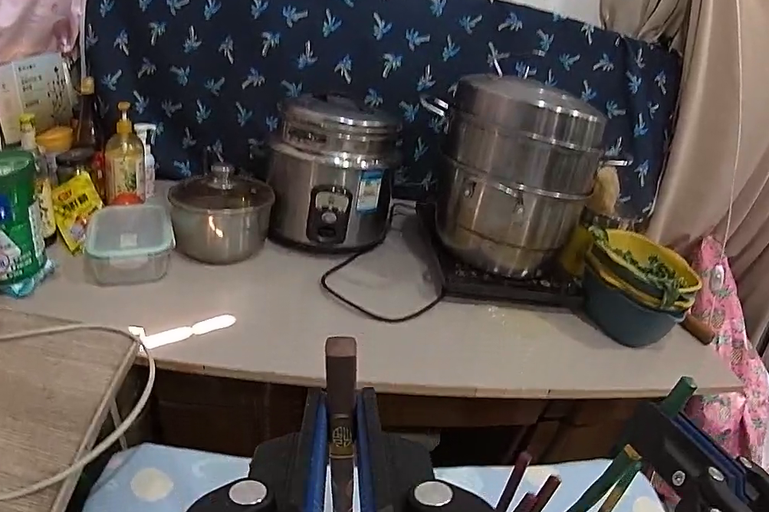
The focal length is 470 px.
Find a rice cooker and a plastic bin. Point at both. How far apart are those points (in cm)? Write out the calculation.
Rice cooker: pixel (333, 162), depth ~ 78.1 cm
Plastic bin: pixel (129, 242), depth ~ 69.4 cm
Difference in the image plane ~ 35.1 cm
Depth difference = 78.1 - 69.4 = 8.7 cm
Distance = sqrt(difference in the image plane**2 + depth difference**2) = sqrt(35.1**2 + 8.7**2) = 36.2 cm
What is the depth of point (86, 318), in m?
0.617
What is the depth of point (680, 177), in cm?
92.1
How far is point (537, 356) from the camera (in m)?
0.686
